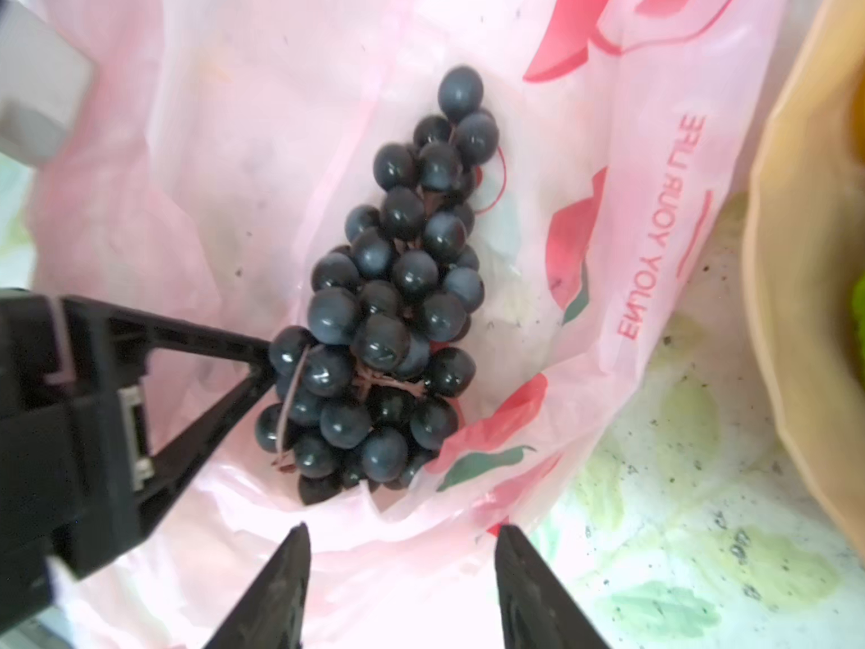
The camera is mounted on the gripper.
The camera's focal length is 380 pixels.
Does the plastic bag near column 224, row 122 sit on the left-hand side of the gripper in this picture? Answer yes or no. yes
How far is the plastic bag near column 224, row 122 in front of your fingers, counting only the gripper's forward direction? about 0.167 m
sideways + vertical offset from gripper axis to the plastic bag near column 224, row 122 left by 0.093 m, up by 0.090 m
